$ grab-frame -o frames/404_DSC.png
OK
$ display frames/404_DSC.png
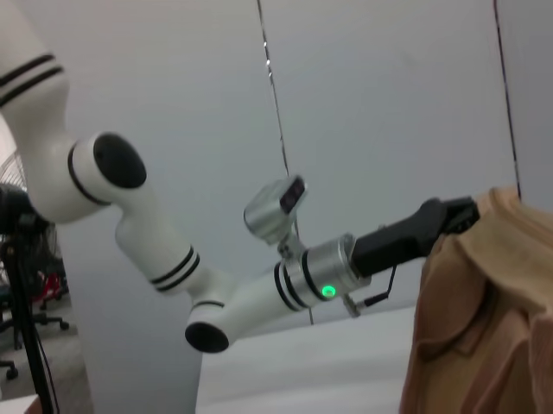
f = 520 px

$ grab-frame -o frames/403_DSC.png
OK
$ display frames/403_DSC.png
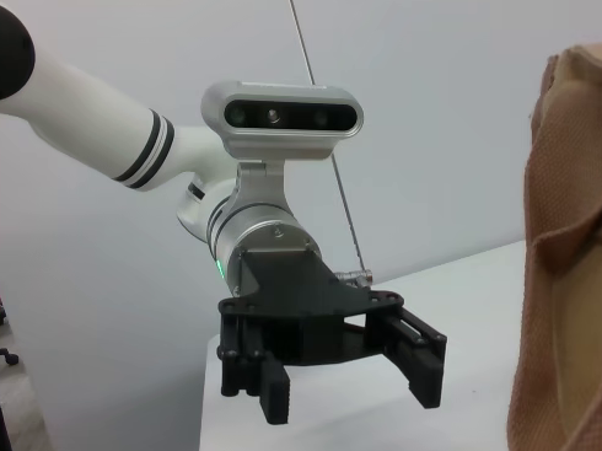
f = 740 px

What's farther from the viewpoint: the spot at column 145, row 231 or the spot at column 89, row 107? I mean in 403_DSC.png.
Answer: The spot at column 145, row 231
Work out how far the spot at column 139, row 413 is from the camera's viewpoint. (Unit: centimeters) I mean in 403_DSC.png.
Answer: 86.0 centimeters
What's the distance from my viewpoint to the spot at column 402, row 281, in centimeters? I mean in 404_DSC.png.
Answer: 92.2 centimeters
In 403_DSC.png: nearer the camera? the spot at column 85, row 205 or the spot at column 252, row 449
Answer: The spot at column 252, row 449
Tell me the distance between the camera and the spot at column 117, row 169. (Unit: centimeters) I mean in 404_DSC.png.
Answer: 52.1 centimeters
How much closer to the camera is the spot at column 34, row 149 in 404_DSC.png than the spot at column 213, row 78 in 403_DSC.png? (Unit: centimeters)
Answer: 31.5 centimeters
